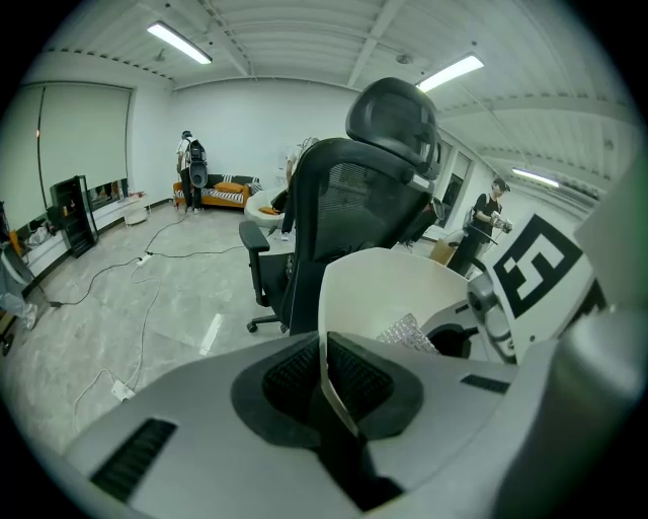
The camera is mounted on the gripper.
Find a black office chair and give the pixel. (349, 218)
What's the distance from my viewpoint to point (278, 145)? 2.59 m
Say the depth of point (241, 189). 2.50 m
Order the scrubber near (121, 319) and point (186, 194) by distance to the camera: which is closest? Scrubber not visible
